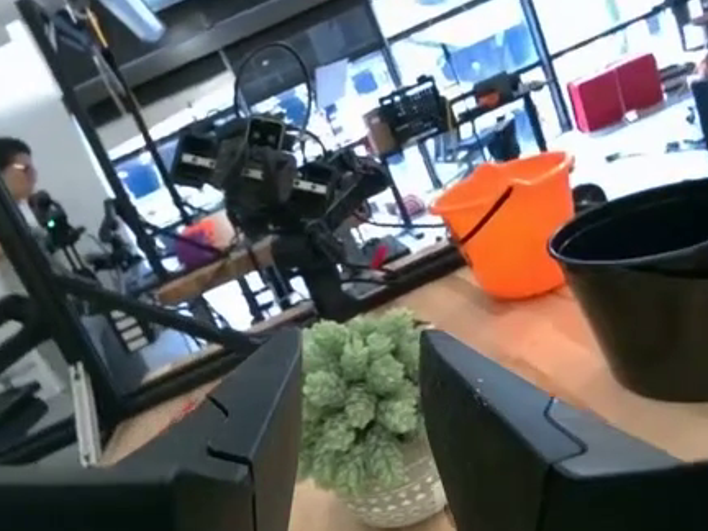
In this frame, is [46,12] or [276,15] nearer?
[46,12]

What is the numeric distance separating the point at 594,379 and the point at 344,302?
15.83 inches

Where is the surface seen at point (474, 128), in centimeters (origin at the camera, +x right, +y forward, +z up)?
(73.2, 331.0, 83.9)

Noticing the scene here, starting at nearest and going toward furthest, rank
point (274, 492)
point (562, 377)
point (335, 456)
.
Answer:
point (274, 492)
point (335, 456)
point (562, 377)

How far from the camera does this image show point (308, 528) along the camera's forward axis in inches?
14.65

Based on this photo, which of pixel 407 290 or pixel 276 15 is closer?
pixel 407 290

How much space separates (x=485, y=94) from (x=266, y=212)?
8.732ft

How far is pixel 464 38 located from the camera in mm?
3497

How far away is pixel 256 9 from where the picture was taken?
3468mm

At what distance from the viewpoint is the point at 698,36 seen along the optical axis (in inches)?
136.08

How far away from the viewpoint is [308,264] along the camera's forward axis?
2.478 ft

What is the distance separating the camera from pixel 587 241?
0.45m

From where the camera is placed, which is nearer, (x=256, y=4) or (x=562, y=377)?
(x=562, y=377)

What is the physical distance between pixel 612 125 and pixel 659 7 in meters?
0.79

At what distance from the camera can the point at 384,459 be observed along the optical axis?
0.31m

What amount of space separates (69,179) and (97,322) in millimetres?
2625

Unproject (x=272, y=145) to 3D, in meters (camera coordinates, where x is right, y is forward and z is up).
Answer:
(-0.094, 0.609, 0.139)

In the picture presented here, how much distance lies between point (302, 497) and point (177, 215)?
2778 millimetres

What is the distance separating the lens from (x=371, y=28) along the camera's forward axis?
11.471 feet

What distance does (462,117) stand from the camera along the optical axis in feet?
10.18

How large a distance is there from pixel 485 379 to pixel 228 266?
1.87m

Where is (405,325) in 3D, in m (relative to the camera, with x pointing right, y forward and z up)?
(0.034, 0.359, -0.040)

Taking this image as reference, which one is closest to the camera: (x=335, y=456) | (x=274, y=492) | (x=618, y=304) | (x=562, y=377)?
(x=274, y=492)
